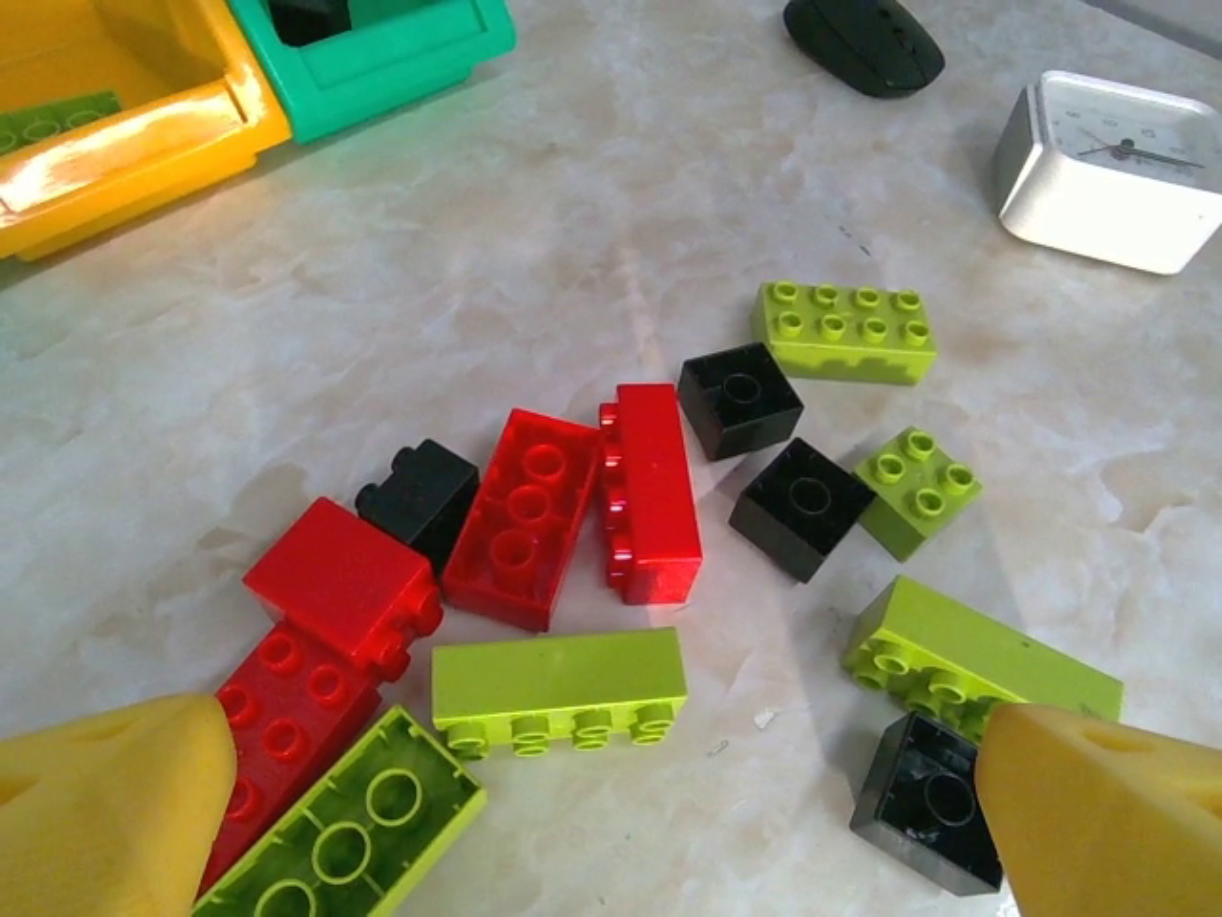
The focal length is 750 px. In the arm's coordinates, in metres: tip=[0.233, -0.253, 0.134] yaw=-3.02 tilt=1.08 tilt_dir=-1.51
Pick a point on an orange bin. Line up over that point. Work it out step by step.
Orange bin: at (201, 113)
Going straight down, the gripper lands at: (556, 872)
Offset right in the image ≈ -0.148 m
Offset up in the image ≈ 0.249 m
Image right, in the arm's axes = (cos(yaw), sin(yaw)) = (cos(-3.02), sin(-3.02)) = (-0.993, -0.121)
Image up, in the arm's axes = (-sin(yaw), cos(yaw)) = (0.121, -0.993)
Move = offset right · image right + offset up · image up = -0.148 · (-0.993, -0.121) + 0.249 · (0.121, -0.993) = (0.177, -0.229) m
Target = tip + move = (0.233, -0.253) + (0.177, -0.229) = (0.410, -0.482) m
Length of the move = √(0.177² + (-0.229)²) = 0.289 m
Already lined up (within 0.02 m)? 0.289 ≥ 0.02, so no
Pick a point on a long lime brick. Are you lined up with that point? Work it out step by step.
Long lime brick: at (927, 650)
Going straight down, the gripper lands at: (556, 872)
Offset right in the image ≈ 0.096 m
Offset up in the image ≈ 0.050 m
Image right, in the arm's axes = (cos(yaw), sin(yaw)) = (cos(-3.02), sin(-3.02)) = (-0.993, -0.121)
Image up, in the arm's axes = (-sin(yaw), cos(yaw)) = (0.121, -0.993)
Move = offset right · image right + offset up · image up = 0.096 · (-0.993, -0.121) + 0.050 · (0.121, -0.993) = (-0.089, -0.061) m
Target = tip + move = (0.233, -0.253) + (-0.089, -0.061) = (0.144, -0.314) m
Length of the move = √((-0.089)² + (-0.061)²) = 0.108 m
Lined up (within 0.02 m)? 0.108 ≥ 0.02, so no
